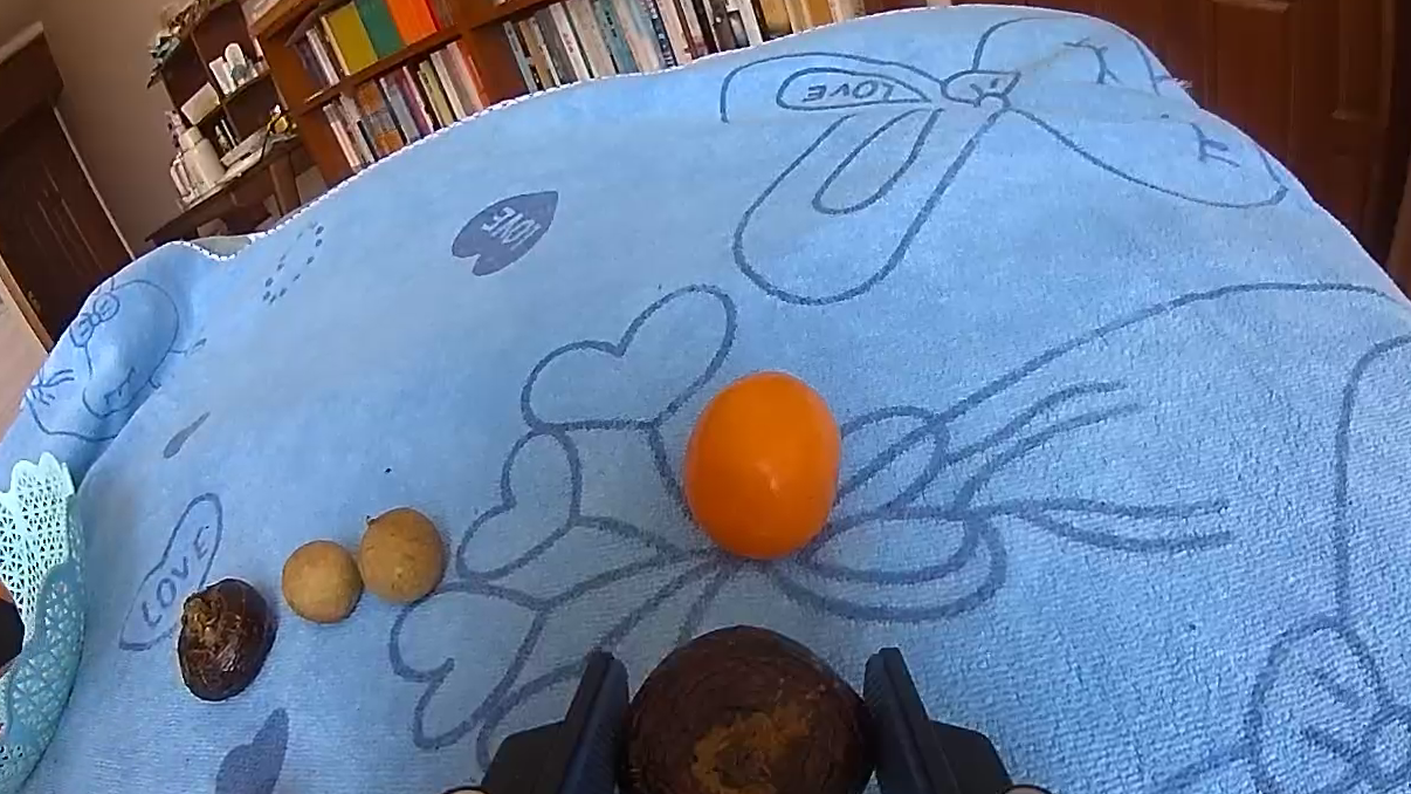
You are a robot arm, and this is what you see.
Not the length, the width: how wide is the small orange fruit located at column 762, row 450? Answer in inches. 1.3
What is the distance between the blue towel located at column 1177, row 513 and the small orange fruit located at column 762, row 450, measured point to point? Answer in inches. 3.8
